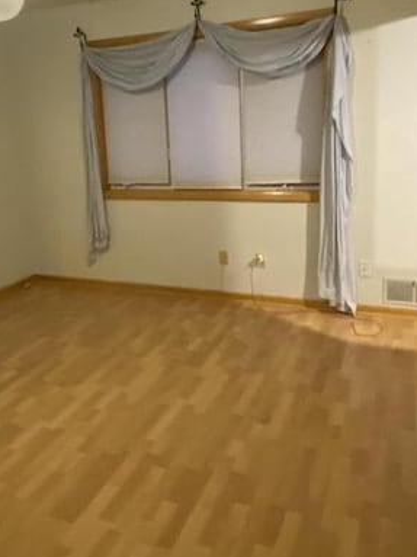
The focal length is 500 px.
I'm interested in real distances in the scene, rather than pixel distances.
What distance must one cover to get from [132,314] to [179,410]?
129 cm

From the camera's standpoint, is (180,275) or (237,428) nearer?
(237,428)

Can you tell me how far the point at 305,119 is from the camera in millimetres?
3275

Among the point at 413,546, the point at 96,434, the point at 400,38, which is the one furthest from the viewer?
the point at 400,38

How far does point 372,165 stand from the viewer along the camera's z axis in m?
3.14

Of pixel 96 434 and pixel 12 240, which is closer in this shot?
pixel 96 434

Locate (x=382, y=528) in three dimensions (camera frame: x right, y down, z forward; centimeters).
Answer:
(55, 78, 176)

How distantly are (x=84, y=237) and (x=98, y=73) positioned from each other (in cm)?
136

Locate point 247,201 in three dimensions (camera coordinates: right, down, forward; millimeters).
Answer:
(267, -574, 3516)

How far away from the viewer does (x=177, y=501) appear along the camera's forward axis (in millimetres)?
1887

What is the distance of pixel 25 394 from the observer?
103 inches

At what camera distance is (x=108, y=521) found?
181 centimetres

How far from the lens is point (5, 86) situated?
3822 millimetres

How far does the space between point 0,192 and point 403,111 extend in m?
3.06

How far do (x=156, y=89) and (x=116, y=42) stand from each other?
0.46m

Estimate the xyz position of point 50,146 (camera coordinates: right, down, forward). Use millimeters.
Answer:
(-1354, -1142, 4037)

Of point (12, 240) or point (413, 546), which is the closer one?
point (413, 546)

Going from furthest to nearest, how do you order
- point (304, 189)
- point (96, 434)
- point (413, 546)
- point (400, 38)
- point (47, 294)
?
1. point (47, 294)
2. point (304, 189)
3. point (400, 38)
4. point (96, 434)
5. point (413, 546)

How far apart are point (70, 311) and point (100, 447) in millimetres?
1696

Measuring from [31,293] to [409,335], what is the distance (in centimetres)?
289

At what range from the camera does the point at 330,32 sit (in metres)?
2.94

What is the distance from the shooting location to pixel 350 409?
7.89 feet

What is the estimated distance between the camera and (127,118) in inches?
146
